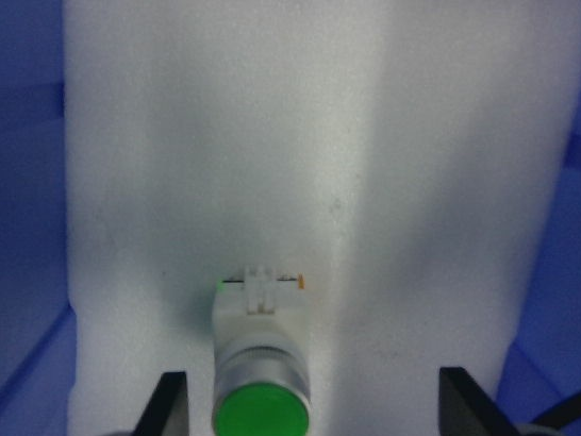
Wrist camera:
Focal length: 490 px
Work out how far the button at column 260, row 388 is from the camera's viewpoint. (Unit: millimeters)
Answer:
145 millimetres
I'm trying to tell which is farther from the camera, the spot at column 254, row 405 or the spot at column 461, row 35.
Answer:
the spot at column 461, row 35
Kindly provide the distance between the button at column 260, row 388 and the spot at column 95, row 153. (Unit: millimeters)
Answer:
99 millimetres
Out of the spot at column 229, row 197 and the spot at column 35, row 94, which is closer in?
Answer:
the spot at column 35, row 94
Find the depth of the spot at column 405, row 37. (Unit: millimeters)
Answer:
169 millimetres
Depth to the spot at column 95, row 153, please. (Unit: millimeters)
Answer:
173 millimetres
